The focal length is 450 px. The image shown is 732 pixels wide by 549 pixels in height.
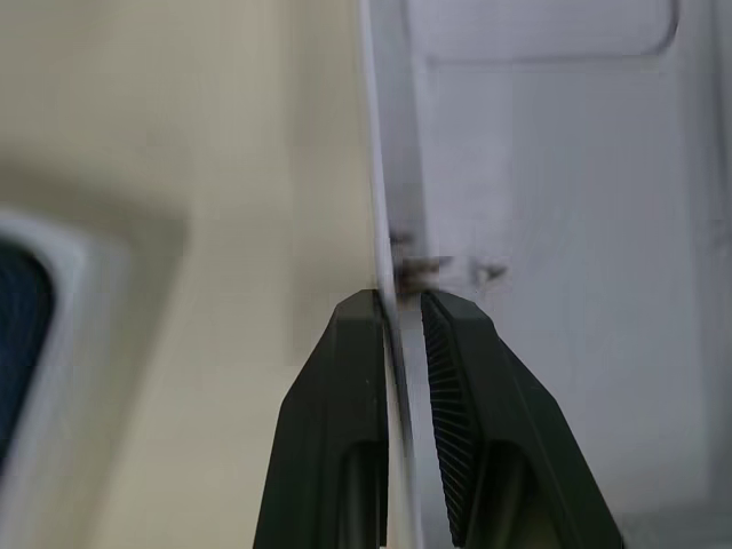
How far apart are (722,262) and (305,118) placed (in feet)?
0.385

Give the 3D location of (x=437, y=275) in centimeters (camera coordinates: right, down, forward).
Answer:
(1.9, 0.0, 11.0)

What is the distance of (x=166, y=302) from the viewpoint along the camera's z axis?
0.346 ft

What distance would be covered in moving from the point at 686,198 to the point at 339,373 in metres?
0.110

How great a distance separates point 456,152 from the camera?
0.113m

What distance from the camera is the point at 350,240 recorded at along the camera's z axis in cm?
10.7

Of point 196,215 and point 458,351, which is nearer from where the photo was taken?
point 458,351

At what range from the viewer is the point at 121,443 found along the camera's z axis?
0.104m

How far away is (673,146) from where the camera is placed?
0.119 metres

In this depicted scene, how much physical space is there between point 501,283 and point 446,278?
0.58 inches

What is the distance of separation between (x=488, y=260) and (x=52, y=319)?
0.331 feet

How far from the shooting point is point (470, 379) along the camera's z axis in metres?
0.066

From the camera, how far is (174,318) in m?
0.106

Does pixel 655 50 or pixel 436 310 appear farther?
pixel 655 50

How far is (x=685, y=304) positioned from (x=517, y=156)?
2.42 inches

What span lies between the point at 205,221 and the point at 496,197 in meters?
0.072

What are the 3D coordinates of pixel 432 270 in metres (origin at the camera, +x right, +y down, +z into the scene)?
(0.018, -0.001, 0.110)

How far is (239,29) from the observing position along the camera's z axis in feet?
0.351

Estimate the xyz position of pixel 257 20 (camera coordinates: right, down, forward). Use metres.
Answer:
(-0.025, -0.061, 0.107)

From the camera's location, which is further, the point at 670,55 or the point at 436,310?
the point at 670,55

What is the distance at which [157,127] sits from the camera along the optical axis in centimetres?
10.6
